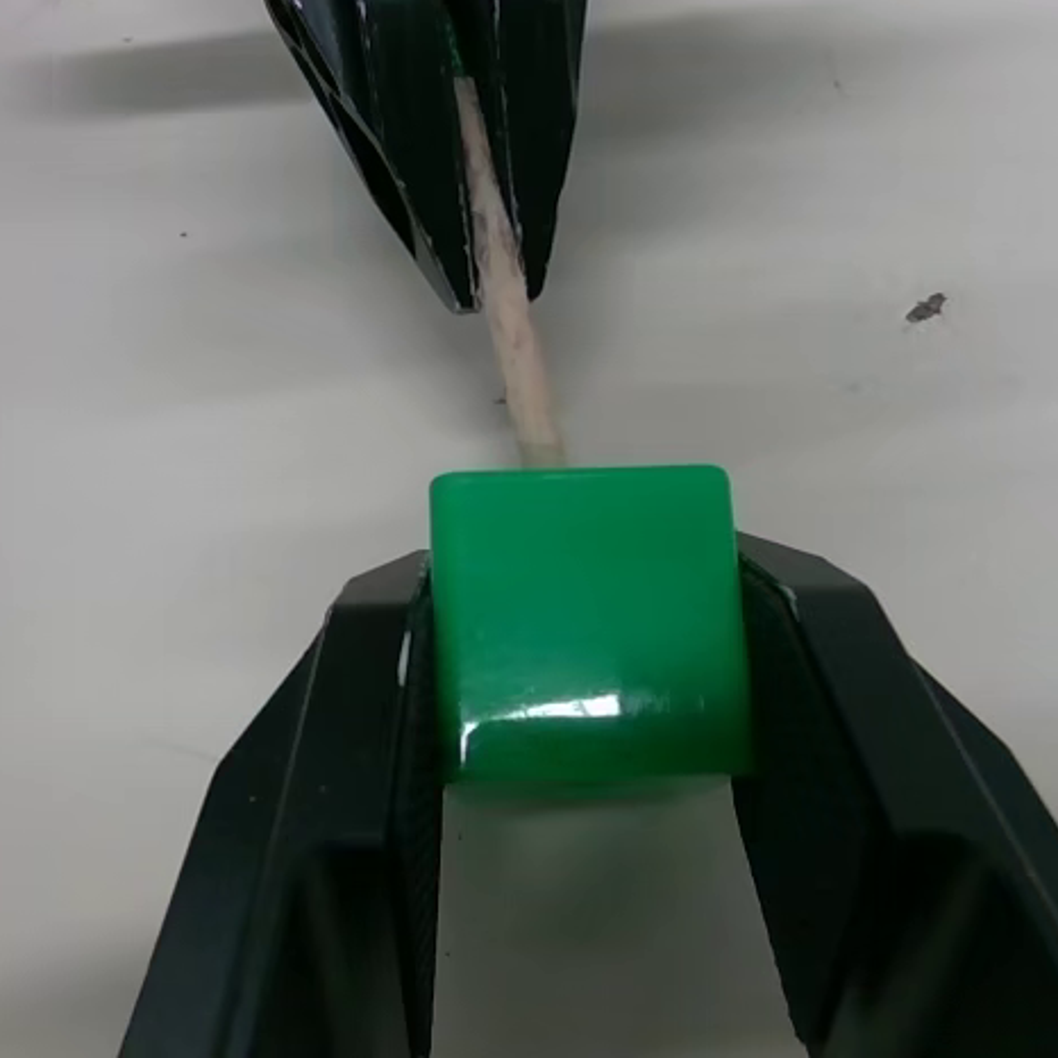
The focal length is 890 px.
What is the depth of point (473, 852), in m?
0.091
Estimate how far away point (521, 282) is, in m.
0.094
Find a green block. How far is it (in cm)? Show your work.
Pixel: (586, 586)
Edge pixels: (584, 471), (596, 786)
Apparent span = sqrt((596 - 584)**2 + (786 - 471)**2) = 315 px
Real span ~ 2.8 cm
Depth = focal length * real span / apparent span = 890 * 2.8 / 315 = 7.9 cm
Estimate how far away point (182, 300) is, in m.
0.123
